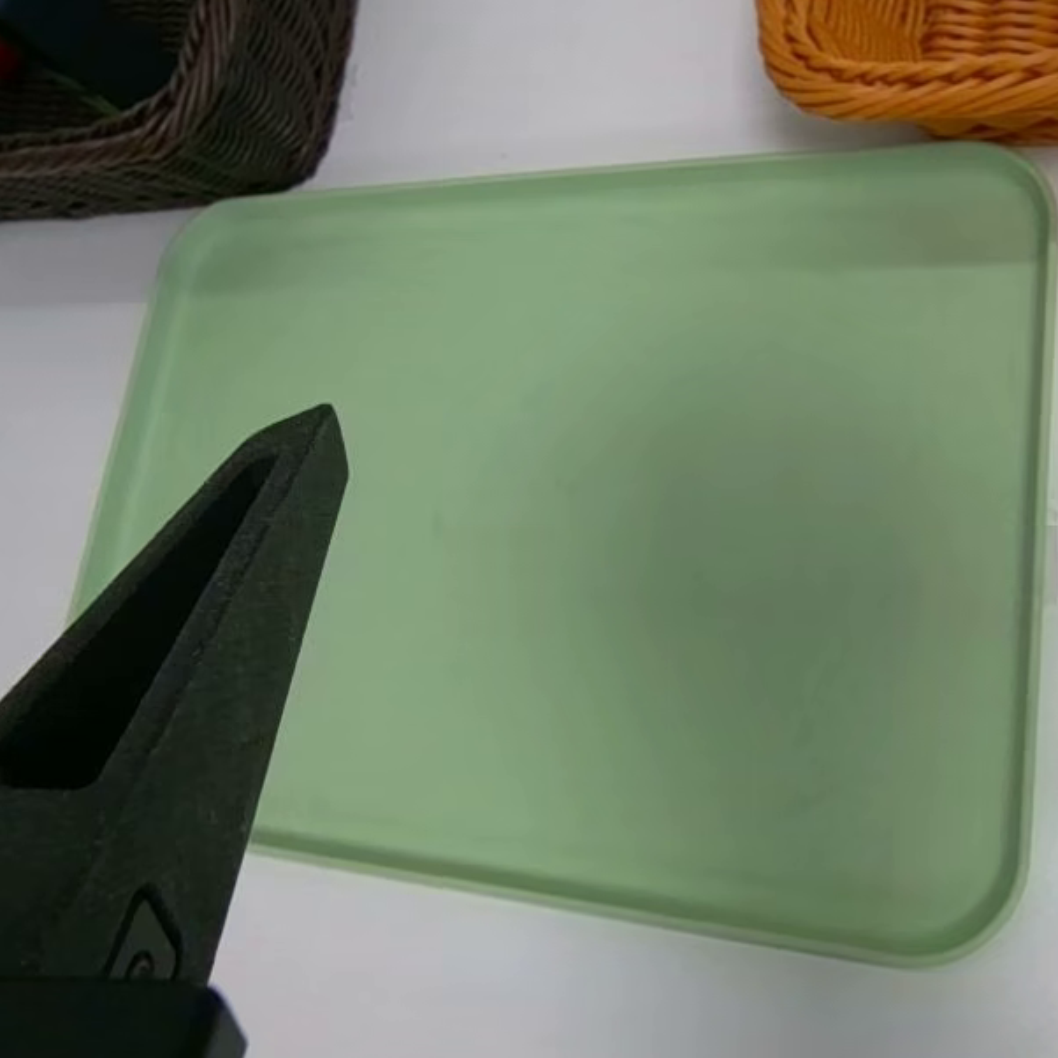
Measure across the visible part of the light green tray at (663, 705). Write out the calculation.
Real span ≈ 27.1 cm
Edge pixels: (546, 898), (576, 175)
Span in the image = √((576 - 546)² + (898 - 175)²) = 724 px
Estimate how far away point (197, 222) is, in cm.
52.1
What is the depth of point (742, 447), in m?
0.40
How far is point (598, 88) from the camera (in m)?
0.47
